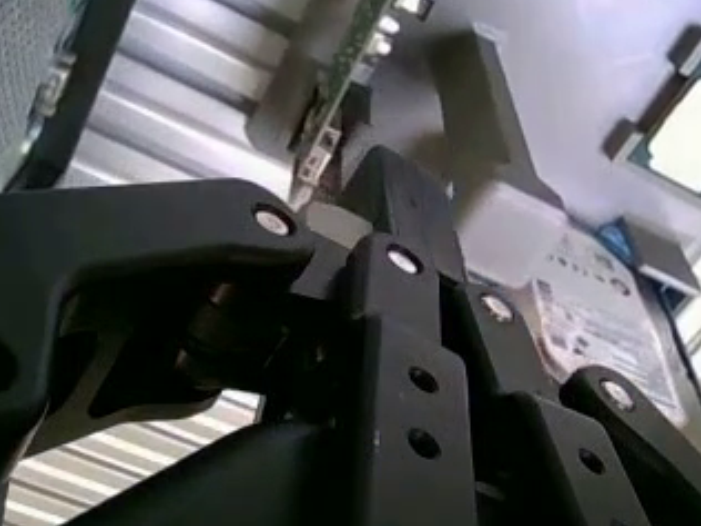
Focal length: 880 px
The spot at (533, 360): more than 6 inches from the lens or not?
no
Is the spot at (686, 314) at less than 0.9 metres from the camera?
yes
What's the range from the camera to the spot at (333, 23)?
351 millimetres, roughly.
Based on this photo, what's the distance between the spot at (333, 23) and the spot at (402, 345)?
About 278 millimetres apart.
